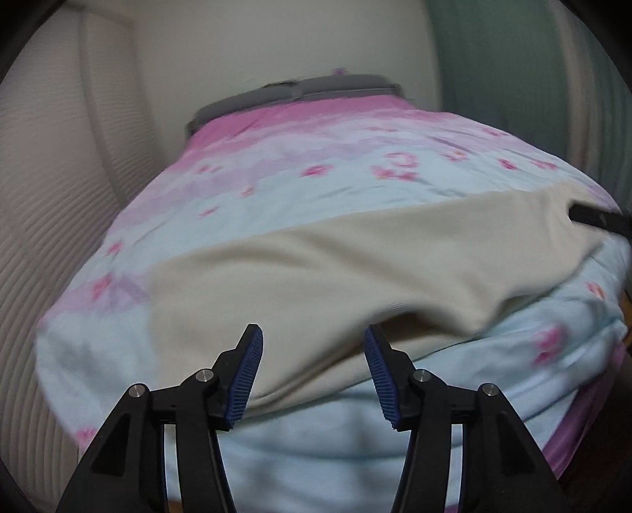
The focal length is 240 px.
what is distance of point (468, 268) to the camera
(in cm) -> Depth: 24 cm.
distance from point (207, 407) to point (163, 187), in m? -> approx 0.87 m
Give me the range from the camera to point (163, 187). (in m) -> 0.70 m.
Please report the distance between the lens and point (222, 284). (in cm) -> It's about 27 cm away.
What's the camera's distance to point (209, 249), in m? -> I'd estimate 0.31 m.
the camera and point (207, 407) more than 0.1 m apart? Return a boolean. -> False
